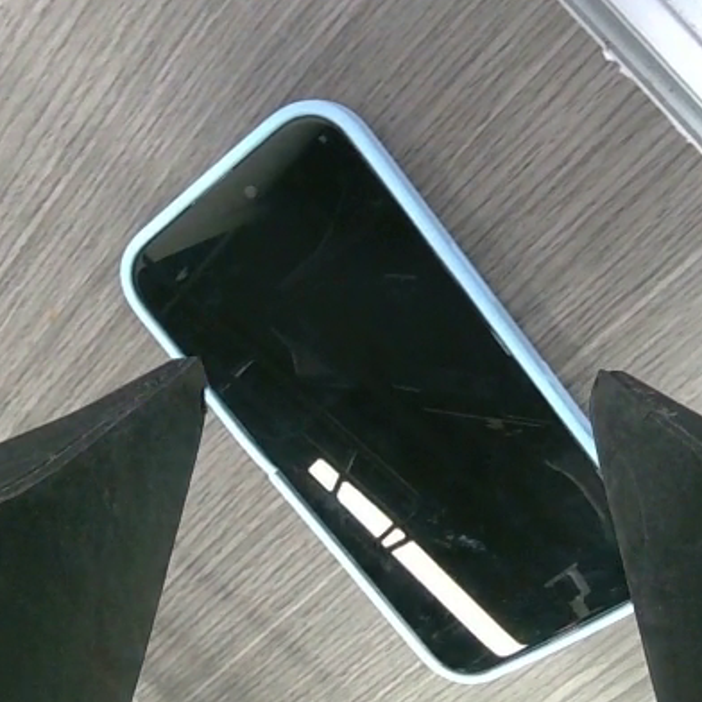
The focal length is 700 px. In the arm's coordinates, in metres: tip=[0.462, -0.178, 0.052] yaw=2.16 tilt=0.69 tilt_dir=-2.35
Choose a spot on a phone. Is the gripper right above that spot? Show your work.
Phone: pixel (375, 378)
Spot straight below the gripper: (413, 354)
Gap right in the picture ≈ -0.009 m
Gap up in the picture ≈ -0.007 m
Picture right, in the arm's axes = (cos(yaw), sin(yaw)) = (cos(2.16), sin(2.16)) = (-0.556, 0.831)
Picture up, in the arm's axes = (-sin(yaw), cos(yaw)) = (-0.831, -0.556)
Move = gap right * picture right + gap up * picture up = -0.009 * (-0.556, 0.831) + (-0.007) * (-0.831, -0.556) = (0.011, -0.004) m
Goal = tip + move = (0.462, -0.178) + (0.011, -0.004) = (0.473, -0.182) m
Distance to move = sqrt(0.011^2 + (-0.004)^2) = 0.012 m
Lined up (within 0.02 m)? 0.012 < 0.02, so yes
